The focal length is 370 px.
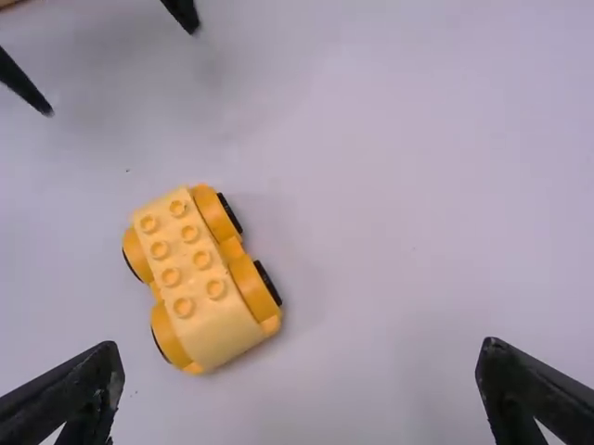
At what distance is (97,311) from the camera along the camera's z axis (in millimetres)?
209

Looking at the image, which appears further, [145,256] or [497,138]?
[497,138]

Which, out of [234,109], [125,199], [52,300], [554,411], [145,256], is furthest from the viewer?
[234,109]

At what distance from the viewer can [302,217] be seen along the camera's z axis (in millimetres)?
218

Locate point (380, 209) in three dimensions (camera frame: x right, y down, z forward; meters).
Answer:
(0.048, -0.010, 0.215)

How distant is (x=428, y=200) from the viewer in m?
0.213

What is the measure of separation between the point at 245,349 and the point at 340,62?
210 millimetres

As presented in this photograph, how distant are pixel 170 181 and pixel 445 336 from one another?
0.190 m

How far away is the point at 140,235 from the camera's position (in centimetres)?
18.2

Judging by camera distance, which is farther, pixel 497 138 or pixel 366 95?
pixel 366 95

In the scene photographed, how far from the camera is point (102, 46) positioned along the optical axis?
308 millimetres

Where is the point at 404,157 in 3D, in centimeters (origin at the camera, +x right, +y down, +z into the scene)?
(6.6, -4.4, 22.7)

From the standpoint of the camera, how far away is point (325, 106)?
0.826 feet

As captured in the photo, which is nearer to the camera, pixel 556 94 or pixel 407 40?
pixel 556 94

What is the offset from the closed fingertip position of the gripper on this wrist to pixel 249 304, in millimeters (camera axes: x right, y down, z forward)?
(-23, 1, 74)

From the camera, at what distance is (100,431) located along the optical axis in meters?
0.085

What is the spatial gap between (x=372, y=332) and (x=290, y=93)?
0.568 ft

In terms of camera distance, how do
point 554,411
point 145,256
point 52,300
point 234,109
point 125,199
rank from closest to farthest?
point 554,411 → point 145,256 → point 52,300 → point 125,199 → point 234,109

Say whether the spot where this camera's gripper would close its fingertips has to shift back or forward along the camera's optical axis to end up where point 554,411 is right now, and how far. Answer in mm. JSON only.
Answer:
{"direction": "back", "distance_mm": 28}

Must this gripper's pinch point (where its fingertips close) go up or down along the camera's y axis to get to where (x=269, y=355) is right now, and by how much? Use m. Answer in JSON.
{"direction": "down", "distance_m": 0.032}

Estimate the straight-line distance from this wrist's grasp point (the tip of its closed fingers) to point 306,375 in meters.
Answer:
0.096

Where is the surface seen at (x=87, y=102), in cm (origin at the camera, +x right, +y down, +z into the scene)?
(-16.5, -9.7, 28.2)

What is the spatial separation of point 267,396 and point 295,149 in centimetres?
14.8

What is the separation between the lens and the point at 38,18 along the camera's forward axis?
1.101ft

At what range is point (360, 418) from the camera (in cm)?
17.1

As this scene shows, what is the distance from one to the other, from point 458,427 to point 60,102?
0.346m

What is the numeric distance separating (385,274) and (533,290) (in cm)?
7.5
